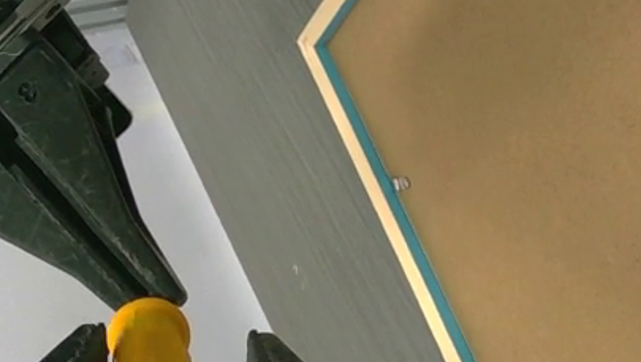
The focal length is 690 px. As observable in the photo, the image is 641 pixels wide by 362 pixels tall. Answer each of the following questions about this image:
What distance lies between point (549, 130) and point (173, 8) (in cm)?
46.5

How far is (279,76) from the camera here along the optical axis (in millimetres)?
568

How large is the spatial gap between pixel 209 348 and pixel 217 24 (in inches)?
12.79

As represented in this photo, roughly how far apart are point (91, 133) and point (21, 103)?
0.021 metres

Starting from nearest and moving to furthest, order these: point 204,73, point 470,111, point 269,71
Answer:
point 470,111, point 269,71, point 204,73

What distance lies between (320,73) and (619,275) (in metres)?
0.237

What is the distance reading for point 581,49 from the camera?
0.335 meters

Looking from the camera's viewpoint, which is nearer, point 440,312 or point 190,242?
point 440,312

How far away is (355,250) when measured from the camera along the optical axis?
0.536 meters

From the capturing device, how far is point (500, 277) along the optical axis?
0.404 meters

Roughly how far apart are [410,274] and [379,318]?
0.082m

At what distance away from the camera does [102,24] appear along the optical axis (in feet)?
2.731

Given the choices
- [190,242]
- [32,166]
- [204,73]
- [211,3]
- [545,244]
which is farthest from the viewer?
[190,242]

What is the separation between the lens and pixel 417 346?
0.498 meters

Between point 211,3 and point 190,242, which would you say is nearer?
point 211,3

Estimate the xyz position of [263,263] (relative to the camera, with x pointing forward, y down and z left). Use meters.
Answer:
(0.678, 0.082, 0.057)

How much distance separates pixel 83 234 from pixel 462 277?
11.45 inches

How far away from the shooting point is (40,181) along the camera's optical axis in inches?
7.32

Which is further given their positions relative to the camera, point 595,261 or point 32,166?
point 595,261

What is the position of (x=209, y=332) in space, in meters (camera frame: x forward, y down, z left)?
(0.708, 0.161, 0.117)

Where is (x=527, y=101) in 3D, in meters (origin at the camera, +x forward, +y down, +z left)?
(0.366, -0.037, -0.098)

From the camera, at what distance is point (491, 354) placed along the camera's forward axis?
1.393 ft

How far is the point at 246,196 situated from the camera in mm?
675
